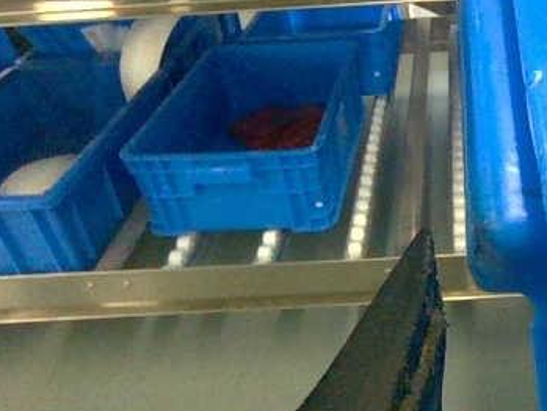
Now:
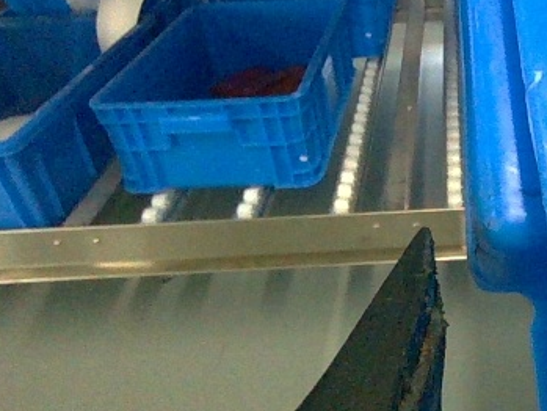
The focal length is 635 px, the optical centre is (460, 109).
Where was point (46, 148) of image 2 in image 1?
[80, 197]
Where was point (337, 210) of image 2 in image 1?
[351, 254]
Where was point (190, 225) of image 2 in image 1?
[214, 269]
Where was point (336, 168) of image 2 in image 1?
[349, 210]
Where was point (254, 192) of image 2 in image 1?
[273, 234]
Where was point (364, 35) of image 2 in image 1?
[373, 74]
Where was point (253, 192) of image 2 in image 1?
[271, 234]
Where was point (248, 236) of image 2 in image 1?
[267, 279]
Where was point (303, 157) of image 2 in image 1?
[318, 203]
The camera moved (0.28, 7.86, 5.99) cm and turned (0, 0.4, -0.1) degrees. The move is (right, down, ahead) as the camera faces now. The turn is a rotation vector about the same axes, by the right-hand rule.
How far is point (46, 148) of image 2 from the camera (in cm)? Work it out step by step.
In image 1: (80, 197)
Lens distortion: small
Without the rotation = (80, 197) rotated by (0, -0.4, 0.1) degrees = (74, 197)
Shift in y = 197 − 148 = 49 px
Pixels from centre = 197 − 109 = 88 px
Depth = (focal length × move down − pixels from centre × move ahead) ÷ shift = (635 × 7.86 − 88 × 5.99) ÷ 49 = (4991.1 − 527.12) ÷ 49 = 4463.98 ÷ 49 = 91.1 cm
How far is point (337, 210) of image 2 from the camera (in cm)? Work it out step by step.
In image 1: (351, 254)
Lens distortion: small
Without the rotation = (351, 254) rotated by (0, -0.4, 0.1) degrees = (346, 254)
Shift in y = 254 − 210 = 44 px
Pixels from centre = 254 − 109 = 145 px
Depth = (focal length × move down − pixels from centre × move ahead) ÷ shift = (635 × 7.86 − 145 × 5.99) ÷ 44 = (4991.1 − 868.55) ÷ 44 = 4122.55 ÷ 44 = 93.7 cm
